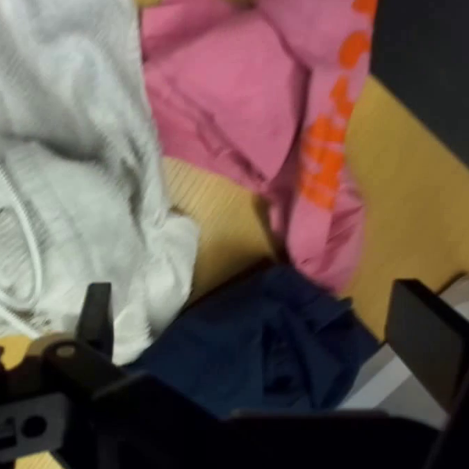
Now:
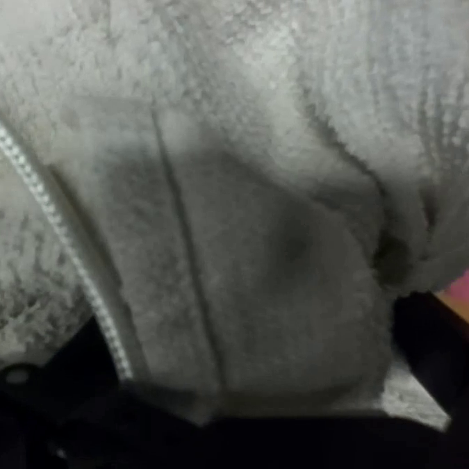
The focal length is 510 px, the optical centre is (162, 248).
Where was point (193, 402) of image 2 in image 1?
on the gripper
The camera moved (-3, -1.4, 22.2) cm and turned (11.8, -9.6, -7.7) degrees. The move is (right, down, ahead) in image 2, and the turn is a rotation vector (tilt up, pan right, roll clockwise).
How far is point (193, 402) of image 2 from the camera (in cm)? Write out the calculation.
In image 1: it moves with the camera, so can't triangulate
Depth ≈ 11.8 cm
